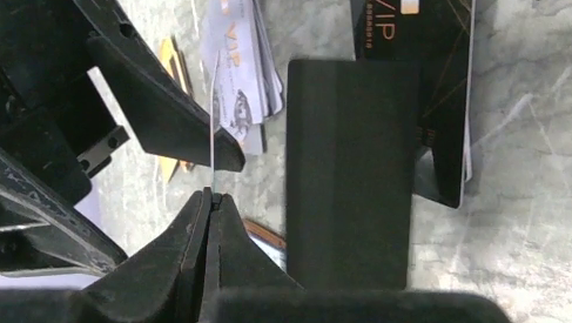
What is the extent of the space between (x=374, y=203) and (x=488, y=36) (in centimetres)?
7.3

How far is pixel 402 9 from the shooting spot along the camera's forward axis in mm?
195

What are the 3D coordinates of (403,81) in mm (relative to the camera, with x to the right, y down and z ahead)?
(43, -30, 192)

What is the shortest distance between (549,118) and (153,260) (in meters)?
0.131

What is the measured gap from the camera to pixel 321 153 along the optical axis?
19.4 centimetres

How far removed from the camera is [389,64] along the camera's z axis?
19.0 centimetres

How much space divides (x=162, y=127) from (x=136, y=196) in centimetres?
40.1

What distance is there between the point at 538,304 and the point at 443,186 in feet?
0.159

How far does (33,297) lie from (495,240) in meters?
0.181

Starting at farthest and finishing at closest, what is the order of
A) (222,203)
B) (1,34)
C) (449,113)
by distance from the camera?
(1,34), (449,113), (222,203)

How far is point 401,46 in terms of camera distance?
199 millimetres

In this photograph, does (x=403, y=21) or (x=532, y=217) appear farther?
(x=403, y=21)

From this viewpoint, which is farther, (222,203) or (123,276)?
(222,203)

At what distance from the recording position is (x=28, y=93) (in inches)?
8.55

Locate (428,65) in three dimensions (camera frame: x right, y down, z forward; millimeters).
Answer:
(51, -35, 189)

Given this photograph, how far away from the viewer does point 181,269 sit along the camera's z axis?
0.086 m

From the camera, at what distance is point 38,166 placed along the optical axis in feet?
0.739

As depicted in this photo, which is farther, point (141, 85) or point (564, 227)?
point (141, 85)

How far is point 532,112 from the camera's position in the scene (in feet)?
0.552

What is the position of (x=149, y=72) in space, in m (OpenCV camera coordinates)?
(-0.060, -0.039, 0.219)

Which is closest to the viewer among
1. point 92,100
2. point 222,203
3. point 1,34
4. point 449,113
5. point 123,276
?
point 123,276

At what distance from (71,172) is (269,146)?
0.120 meters

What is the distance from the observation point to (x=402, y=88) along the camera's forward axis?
7.59 inches
